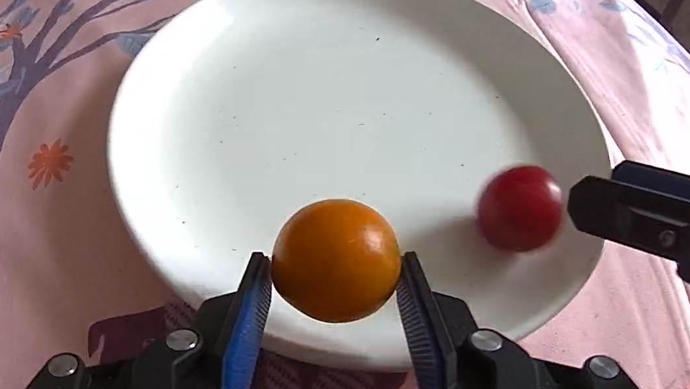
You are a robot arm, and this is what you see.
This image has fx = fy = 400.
Q: Please work out how wide the large orange at (336, 255) is. I need it in centimetres. Number only.
A: 3.6
Q: What depth does the camera see the white plate at? I need it in centimetres. Number only.
A: 22.7
Q: Kindly provide the distance between the large orange at (336, 255) and the red fruit at (522, 202). I need it in centimetres. Number only.
A: 9.3
